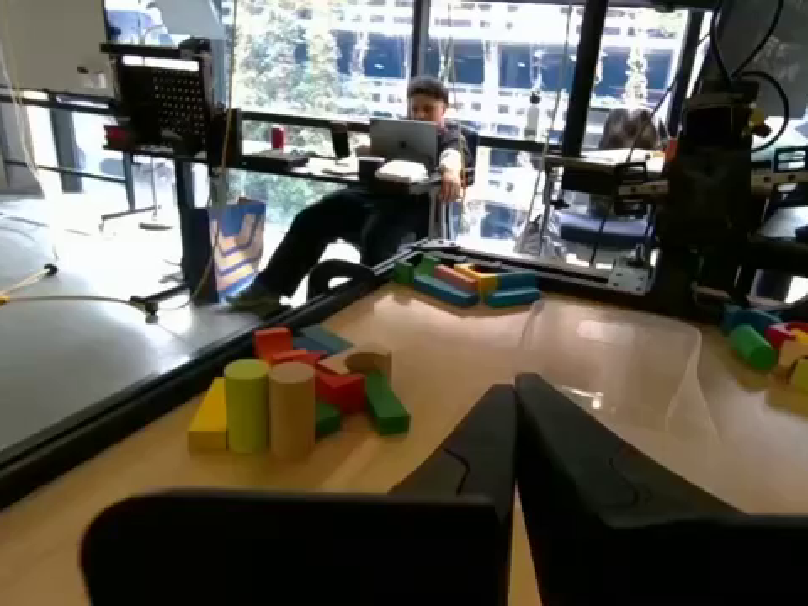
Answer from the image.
<question>To grasp the plain wooden cylinder near <293, 413>, what opening width is needed (mm)? Roughly is fine.</question>
<answer>29</answer>
<question>How much does the plain wooden cylinder near <293, 413> measure along its longest side (mm)? Roughly is fine.</question>
<answer>67</answer>
<question>For the log: distance between the red block near <342, 388> and the light green cylinder near <248, 371> (mm)? Roughly is fine.</question>
<answer>74</answer>
<question>How far apart are the plain wooden cylinder near <293, 413> and the blue block near <438, 288> in real space, point to point (mm)? Roughly is fine.</question>
<answer>352</answer>
